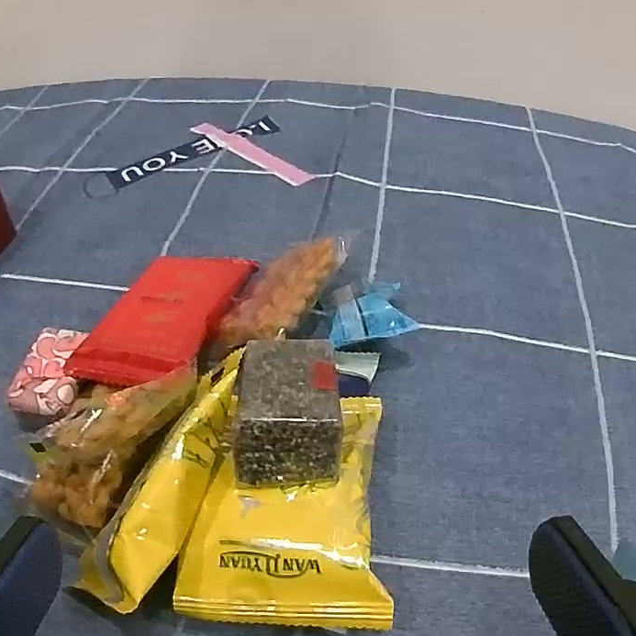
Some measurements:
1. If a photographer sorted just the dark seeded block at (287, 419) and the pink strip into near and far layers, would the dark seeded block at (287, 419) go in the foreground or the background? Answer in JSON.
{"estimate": "the foreground"}
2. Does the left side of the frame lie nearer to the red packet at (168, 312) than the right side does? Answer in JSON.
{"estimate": "yes"}
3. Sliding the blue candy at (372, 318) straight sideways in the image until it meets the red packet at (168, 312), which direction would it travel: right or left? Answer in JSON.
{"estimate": "left"}
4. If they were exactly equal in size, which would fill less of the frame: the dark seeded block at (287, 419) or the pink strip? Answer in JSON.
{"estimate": "the pink strip"}
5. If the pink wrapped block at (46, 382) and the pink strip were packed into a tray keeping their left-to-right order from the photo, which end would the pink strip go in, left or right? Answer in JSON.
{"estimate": "right"}
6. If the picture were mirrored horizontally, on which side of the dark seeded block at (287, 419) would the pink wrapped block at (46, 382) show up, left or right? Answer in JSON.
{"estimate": "right"}
